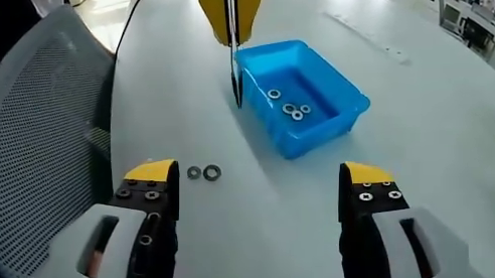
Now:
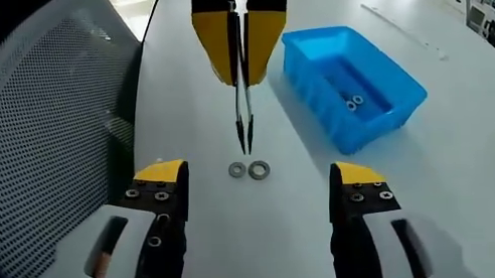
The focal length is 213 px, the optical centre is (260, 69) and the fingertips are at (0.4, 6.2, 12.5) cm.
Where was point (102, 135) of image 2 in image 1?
[83, 143]
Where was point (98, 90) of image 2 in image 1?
[79, 102]
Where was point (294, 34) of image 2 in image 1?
[245, 51]
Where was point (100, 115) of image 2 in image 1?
[81, 126]
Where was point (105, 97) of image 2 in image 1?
[85, 109]
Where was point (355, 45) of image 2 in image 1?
[306, 58]
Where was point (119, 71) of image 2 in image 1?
[96, 85]
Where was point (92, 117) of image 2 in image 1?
[75, 127]
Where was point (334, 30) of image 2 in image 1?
[286, 44]
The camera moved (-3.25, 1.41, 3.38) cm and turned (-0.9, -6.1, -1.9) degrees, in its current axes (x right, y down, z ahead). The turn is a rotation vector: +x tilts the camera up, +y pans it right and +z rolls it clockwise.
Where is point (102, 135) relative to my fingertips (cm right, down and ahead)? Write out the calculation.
Match in image 1: (83, 143)
Lens distortion: too large to triangulate
Depth by eye ≈ 18.1 cm
Right of the camera ≈ -17.7 cm
Down from the camera ≈ 7.3 cm
Offset = (right, down, depth) - fingertips = (-17.7, 7.3, 18.1) - (0.4, 6.2, 12.5) = (-18.1, 1.1, 5.6) cm
If I closed now, would that point be between the fingertips? no
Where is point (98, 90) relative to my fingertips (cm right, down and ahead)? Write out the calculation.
Match in image 1: (79, 102)
Lens distortion: too large to triangulate
Depth by eye ≈ 20.7 cm
Right of the camera ≈ -20.1 cm
Down from the camera ≈ 2.5 cm
Offset = (right, down, depth) - fingertips = (-20.1, 2.5, 20.7) - (0.4, 6.2, 12.5) = (-20.5, -3.7, 8.2) cm
If I closed now, would that point be between the fingertips? no
